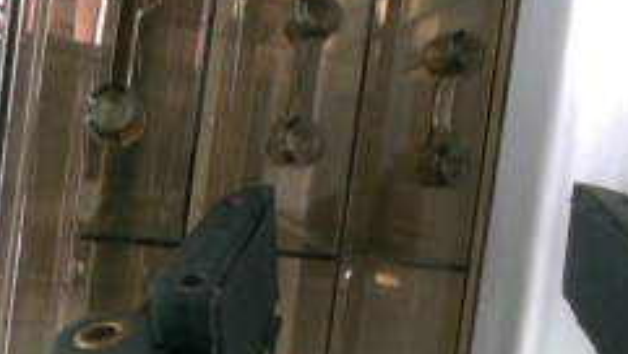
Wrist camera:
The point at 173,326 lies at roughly 6.6 cm from the camera.
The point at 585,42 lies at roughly 11.5 cm from the camera.
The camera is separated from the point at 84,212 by 10.8 cm.
